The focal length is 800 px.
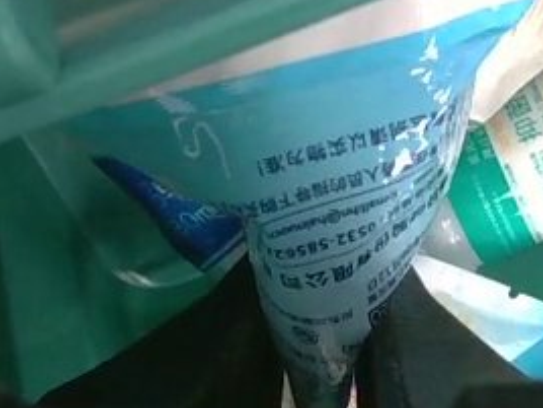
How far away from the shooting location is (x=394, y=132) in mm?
83

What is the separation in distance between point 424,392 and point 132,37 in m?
0.04

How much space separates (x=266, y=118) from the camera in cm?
7.9

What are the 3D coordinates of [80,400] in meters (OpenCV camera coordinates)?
(-0.017, 0.017, 0.075)

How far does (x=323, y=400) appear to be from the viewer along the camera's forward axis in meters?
0.12

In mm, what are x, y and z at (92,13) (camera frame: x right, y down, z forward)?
(-12, -13, 55)

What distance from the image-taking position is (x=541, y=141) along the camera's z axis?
0.17 metres

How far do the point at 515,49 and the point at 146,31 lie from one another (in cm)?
11.5

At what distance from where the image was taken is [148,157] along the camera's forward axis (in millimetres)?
87

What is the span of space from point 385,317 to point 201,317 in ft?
0.07

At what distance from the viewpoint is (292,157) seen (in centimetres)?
8.3

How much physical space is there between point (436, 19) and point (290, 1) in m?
0.03

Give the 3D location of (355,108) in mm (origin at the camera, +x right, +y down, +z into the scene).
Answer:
(9, -10, 79)

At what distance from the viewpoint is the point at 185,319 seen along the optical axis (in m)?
0.10

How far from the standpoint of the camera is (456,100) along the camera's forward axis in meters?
0.09

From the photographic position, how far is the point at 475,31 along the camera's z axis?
7.8cm
